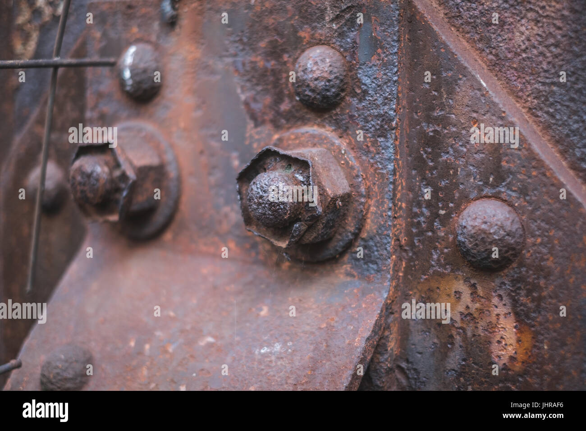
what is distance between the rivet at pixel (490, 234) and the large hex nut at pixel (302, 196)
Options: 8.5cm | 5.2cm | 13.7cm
8.5cm
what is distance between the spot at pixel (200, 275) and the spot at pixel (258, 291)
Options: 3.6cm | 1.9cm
3.6cm
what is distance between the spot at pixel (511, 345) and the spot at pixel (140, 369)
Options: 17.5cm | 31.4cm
17.5cm
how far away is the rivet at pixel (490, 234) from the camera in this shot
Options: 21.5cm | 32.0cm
32.0cm
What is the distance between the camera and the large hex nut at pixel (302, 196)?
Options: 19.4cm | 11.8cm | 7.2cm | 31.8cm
31.8cm
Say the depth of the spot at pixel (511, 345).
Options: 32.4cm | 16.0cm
32.4cm
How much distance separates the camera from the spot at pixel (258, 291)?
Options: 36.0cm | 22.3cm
36.0cm
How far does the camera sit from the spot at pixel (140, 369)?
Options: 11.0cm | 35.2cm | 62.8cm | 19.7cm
35.2cm
